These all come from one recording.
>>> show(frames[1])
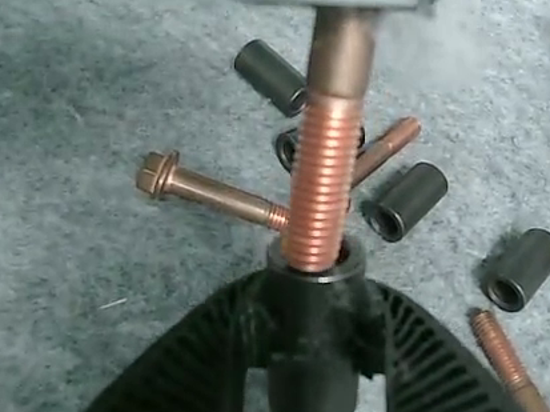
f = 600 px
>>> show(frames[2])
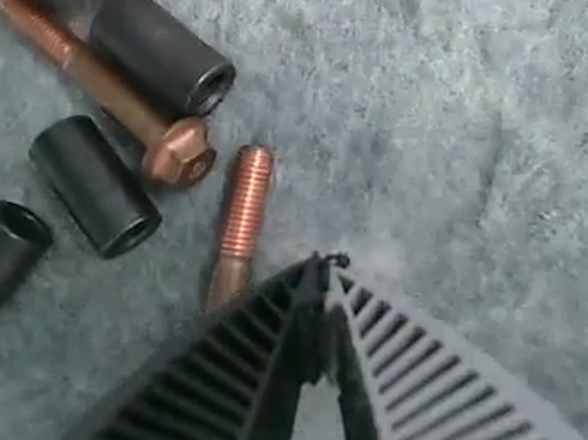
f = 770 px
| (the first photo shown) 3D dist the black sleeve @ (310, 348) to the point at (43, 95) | 17.7 cm |
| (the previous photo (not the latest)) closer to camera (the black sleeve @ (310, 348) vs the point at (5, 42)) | the black sleeve @ (310, 348) |
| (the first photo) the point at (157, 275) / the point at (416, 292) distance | 9.3 cm |
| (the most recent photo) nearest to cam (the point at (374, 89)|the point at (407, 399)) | the point at (407, 399) |
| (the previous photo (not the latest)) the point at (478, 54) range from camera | 31.7 cm |
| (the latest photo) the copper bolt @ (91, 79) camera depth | 20.4 cm |
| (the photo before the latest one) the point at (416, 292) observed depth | 22.2 cm |
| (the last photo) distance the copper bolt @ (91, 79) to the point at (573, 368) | 13.9 cm |
